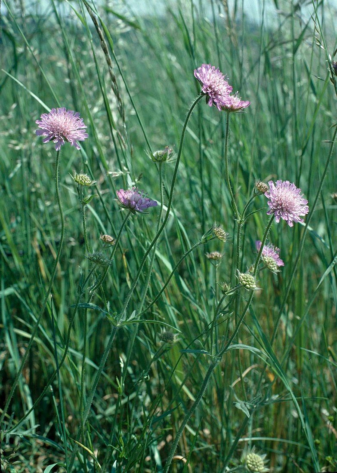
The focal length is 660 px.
**Question:** how long is the thing, the curved stem seen at (167, 211)
**Answer:** approximately 133 millimetres

**Question:** How wide is the pink flower head seen at (62, 127) from the gripper's point of view?
**Answer:** approximately 32 millimetres

**Question:** The slender green stem seen at (140, 307), length end to end?
**Answer:** approximately 195 millimetres

